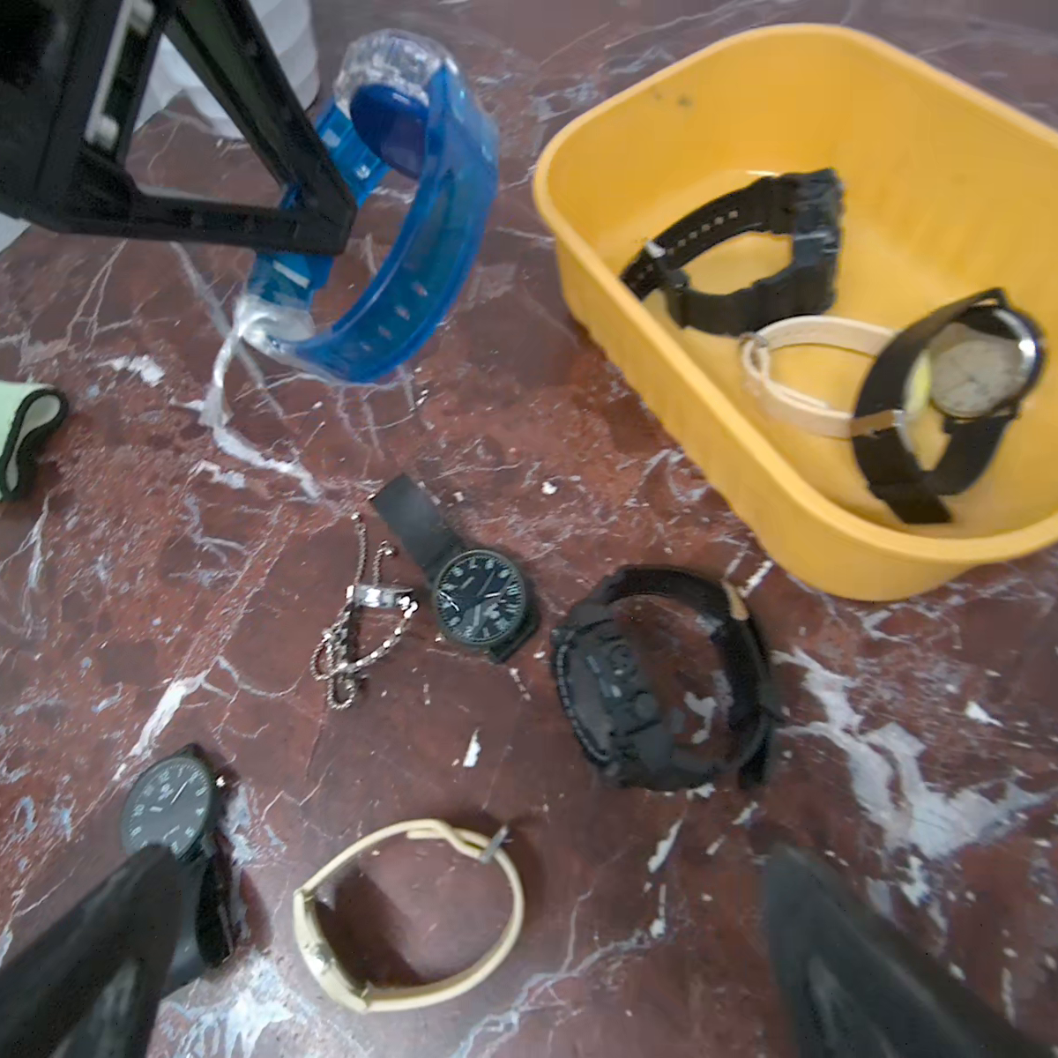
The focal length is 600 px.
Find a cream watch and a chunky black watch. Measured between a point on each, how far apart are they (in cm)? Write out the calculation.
Cream watch: pixel (353, 994), depth ≈ 18.6 cm
Chunky black watch: pixel (759, 204), depth ≈ 29.1 cm
Offset in the image plane ≈ 33.5 cm
Depth offset = 29.1 - 18.6 = 10.5 cm
Straight-line distance = sqrt(offset in the image plane^2 + depth offset^2) = sqrt(33.5^2 + 10.5^2) = 35.1 cm
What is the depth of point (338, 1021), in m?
0.203
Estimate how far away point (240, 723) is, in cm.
25.7
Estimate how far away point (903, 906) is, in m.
0.185
